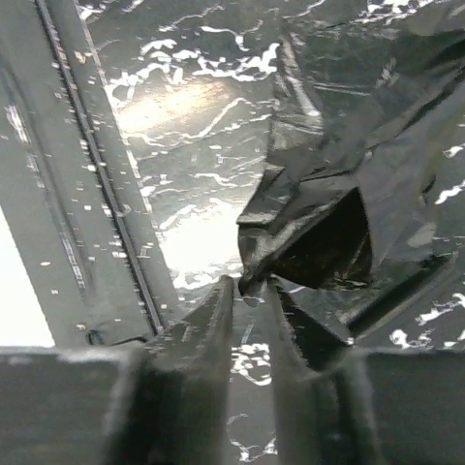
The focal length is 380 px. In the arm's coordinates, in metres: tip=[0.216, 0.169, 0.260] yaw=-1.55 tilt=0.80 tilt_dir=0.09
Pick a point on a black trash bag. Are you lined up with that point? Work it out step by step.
Black trash bag: pixel (350, 104)
Where the gripper would land, going straight down: (273, 237)
Error right in the picture: about 0.078 m
Error up in the picture: about 0.133 m
Picture right, in the arm's axes = (cos(yaw), sin(yaw)) = (cos(-1.55), sin(-1.55)) = (0.021, -1.000)
Picture up, in the arm's axes = (-sin(yaw), cos(yaw)) = (1.000, 0.021)
Move = error right * picture right + error up * picture up = 0.078 * (0.021, -1.000) + 0.133 * (1.000, 0.021) = (0.135, -0.075) m
Goal = tip + move = (0.216, 0.169) + (0.135, -0.075) = (0.351, 0.094) m
Distance to move = sqrt(0.135^2 + (-0.075)^2) = 0.154 m
Lined up (within 0.02 m)? 0.154 >= 0.02, so no
